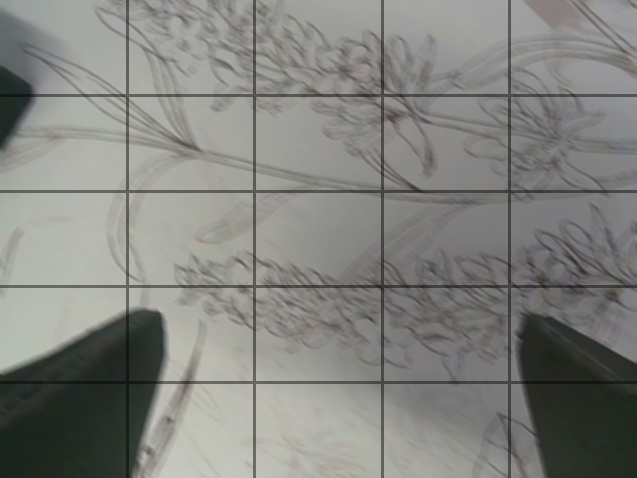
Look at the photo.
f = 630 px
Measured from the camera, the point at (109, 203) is 233 millimeters away.
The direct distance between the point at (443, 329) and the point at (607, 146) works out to 84 millimeters.
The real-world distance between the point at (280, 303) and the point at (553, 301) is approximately 93 millimeters.
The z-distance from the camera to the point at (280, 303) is 219 millimeters.
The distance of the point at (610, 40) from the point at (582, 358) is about 149 millimeters.
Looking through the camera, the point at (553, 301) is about 205 millimeters away.
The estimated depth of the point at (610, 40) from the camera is 214 millimeters.
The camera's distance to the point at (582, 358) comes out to 109 millimeters.
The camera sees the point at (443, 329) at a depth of 210 millimeters.
